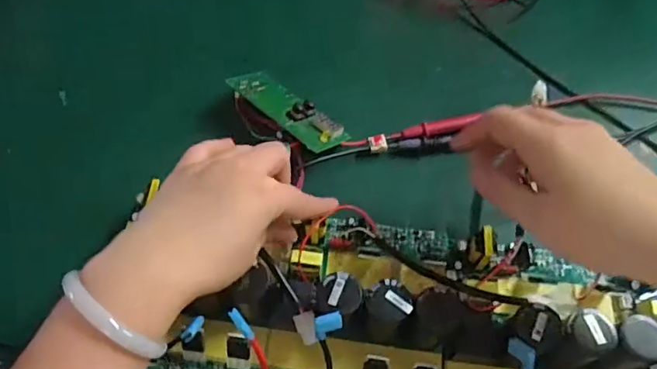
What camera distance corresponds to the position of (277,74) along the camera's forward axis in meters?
0.565

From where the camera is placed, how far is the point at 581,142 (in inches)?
11.56

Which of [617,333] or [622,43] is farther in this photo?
[622,43]

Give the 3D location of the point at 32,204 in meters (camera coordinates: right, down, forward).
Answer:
(-0.296, 0.020, 0.512)

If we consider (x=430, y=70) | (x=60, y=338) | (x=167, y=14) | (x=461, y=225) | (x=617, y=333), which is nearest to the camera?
(x=60, y=338)

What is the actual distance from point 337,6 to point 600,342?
390mm

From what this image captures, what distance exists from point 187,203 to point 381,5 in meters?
0.339

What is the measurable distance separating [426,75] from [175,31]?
0.270 m

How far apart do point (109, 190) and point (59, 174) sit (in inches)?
2.07

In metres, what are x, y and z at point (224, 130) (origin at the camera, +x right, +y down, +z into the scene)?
(-0.092, -0.047, 0.466)

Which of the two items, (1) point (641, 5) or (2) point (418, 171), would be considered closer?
(2) point (418, 171)

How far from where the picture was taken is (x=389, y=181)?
44.5 cm

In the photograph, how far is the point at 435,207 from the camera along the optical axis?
43.7 cm

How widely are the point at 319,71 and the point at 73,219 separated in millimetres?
298

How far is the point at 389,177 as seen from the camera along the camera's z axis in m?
0.446

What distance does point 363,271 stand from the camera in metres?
0.397

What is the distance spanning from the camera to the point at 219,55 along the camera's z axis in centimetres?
58.2

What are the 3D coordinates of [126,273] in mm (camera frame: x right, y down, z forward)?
(-102, 45, 259)

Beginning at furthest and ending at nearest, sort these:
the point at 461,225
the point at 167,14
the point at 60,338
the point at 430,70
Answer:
1. the point at 167,14
2. the point at 430,70
3. the point at 461,225
4. the point at 60,338

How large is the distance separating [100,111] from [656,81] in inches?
21.84

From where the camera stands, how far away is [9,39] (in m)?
0.521

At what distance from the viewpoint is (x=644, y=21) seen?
0.545 m
